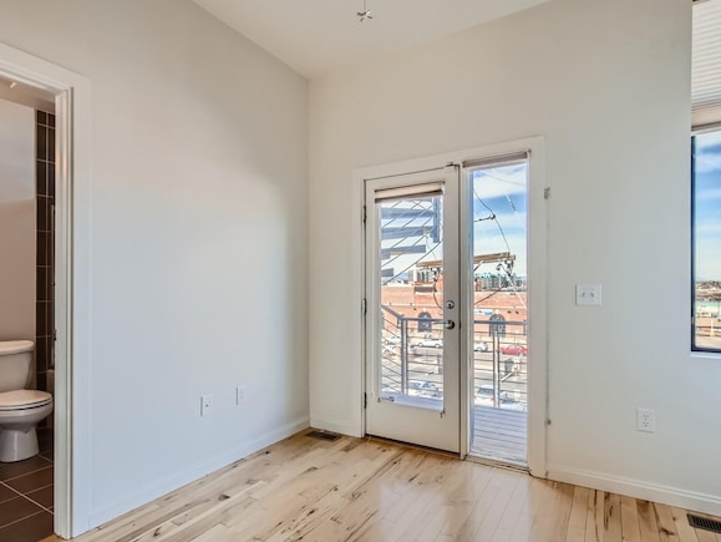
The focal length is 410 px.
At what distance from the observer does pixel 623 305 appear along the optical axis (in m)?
2.39

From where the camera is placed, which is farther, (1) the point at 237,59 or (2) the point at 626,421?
(1) the point at 237,59

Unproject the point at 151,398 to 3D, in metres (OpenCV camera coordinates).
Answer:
(-1.21, 0.74, 2.30)

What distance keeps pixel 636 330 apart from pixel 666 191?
795 millimetres

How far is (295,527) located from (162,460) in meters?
0.92

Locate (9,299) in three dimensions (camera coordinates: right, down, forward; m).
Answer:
(-2.96, 0.24, 3.35)

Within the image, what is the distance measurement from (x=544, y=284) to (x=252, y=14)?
2.60 metres

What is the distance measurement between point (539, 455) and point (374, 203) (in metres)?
2.11

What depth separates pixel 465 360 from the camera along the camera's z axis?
9.35 ft

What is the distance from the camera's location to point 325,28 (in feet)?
9.35

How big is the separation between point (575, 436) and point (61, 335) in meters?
2.92

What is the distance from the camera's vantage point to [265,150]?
3.15 m

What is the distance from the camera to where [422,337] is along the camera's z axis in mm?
3037

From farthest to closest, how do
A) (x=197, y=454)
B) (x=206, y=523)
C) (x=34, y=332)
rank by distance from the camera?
1. (x=34, y=332)
2. (x=197, y=454)
3. (x=206, y=523)

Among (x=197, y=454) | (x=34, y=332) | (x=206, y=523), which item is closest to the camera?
(x=206, y=523)

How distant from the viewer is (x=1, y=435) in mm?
2775

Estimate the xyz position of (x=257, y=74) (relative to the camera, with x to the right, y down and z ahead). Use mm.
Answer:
(-784, -1485, 3081)

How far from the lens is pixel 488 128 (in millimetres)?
2804

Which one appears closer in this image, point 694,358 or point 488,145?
point 694,358

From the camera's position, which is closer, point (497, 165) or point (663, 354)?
point (663, 354)

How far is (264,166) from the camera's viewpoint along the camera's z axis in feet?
10.3

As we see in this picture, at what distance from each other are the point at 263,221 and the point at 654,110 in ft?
8.46

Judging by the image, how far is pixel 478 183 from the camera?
291 cm
